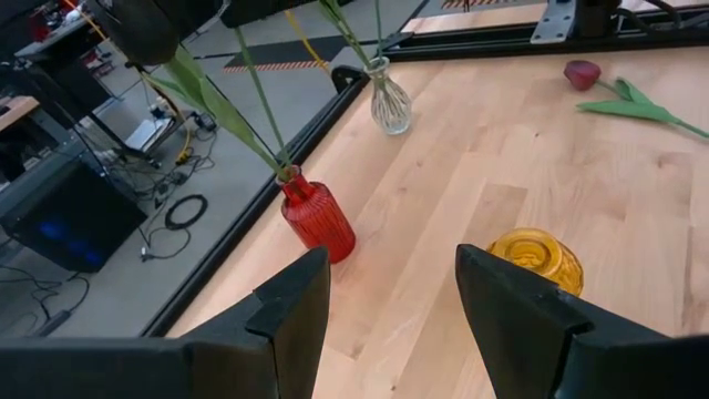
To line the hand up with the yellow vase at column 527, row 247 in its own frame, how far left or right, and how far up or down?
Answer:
right: 4.4 inches, then down: 2.5 inches
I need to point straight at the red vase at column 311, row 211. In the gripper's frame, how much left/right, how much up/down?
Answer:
left: 2.3 inches, then down: 3.2 inches
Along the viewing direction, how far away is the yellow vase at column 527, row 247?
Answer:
10.2 inches
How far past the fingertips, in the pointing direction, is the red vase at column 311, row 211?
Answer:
10.1 inches
